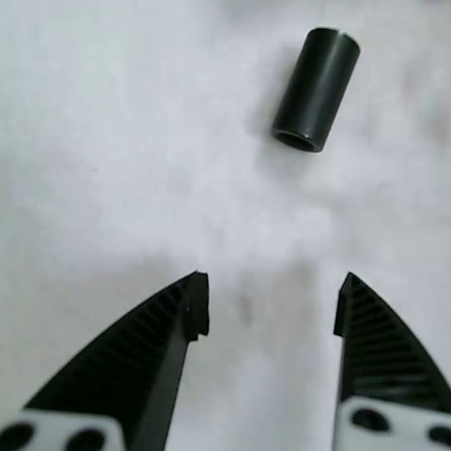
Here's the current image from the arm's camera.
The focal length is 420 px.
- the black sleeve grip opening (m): 0.017
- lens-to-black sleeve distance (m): 0.129
